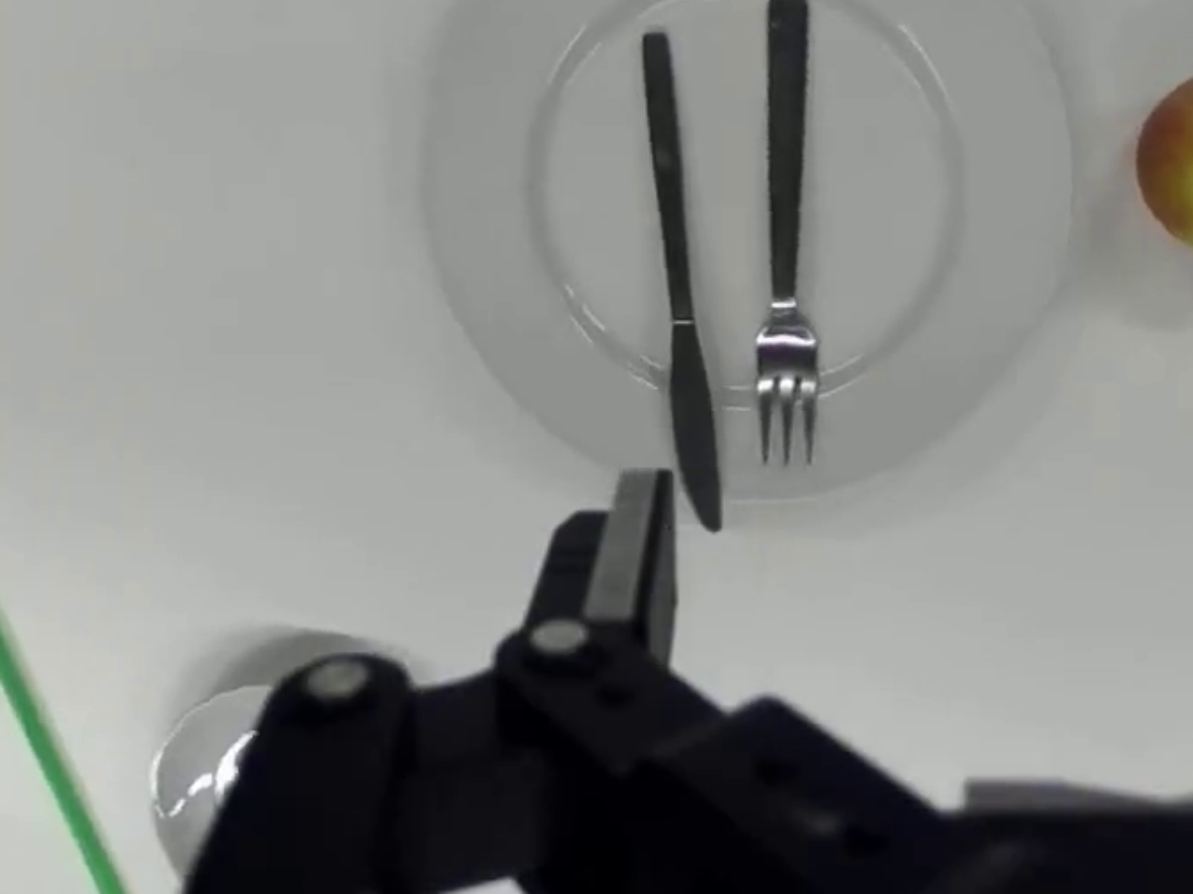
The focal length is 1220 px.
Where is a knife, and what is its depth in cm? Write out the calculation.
Pixel: (687, 365)
Opposite edges: (654, 31), (703, 524)
Size in the image = √((703 - 654)² + (524 - 31)²) = 495 px
True size ≈ 20.0 cm
Distance = focal length · true size / size in the image = 1220 · 20.0 / 495 = 49.3 cm
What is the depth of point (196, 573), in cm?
56.2
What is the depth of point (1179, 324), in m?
0.501
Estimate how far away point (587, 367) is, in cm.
51.2
